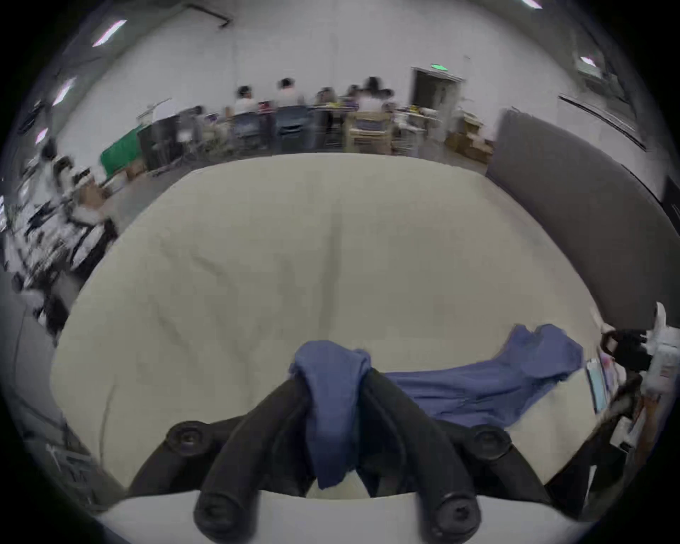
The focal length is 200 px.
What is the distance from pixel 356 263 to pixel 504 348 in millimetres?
355

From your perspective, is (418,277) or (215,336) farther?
(418,277)

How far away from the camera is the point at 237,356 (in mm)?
283

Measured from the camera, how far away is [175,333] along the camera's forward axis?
297mm

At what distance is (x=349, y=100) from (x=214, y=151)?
2564 mm

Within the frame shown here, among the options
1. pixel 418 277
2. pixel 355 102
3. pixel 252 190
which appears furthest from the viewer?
pixel 355 102

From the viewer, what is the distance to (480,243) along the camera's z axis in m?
0.495

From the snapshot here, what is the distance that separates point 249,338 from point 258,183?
692 millimetres

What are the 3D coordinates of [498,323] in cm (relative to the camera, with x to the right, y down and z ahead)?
(32.3, 10.4, 32.2)

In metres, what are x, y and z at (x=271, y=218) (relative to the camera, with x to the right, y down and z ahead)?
(-0.198, -0.158, 0.550)

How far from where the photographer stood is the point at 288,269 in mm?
414

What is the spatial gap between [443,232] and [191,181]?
1.312 metres

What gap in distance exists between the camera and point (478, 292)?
0.378m

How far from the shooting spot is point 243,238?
0.490 meters

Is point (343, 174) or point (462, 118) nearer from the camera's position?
point (343, 174)

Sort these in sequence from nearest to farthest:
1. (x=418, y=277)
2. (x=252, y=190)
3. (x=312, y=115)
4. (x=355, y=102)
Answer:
(x=418, y=277) → (x=252, y=190) → (x=355, y=102) → (x=312, y=115)

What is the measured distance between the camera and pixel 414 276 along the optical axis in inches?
16.02

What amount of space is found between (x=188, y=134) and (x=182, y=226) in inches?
125.99

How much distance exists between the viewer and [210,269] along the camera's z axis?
16.27 inches

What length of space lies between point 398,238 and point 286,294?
30.6 centimetres

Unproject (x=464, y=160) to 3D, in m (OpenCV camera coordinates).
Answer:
(2.902, -2.639, 3.648)

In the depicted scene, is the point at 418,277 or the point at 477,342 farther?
the point at 418,277

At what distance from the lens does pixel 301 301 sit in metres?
0.360
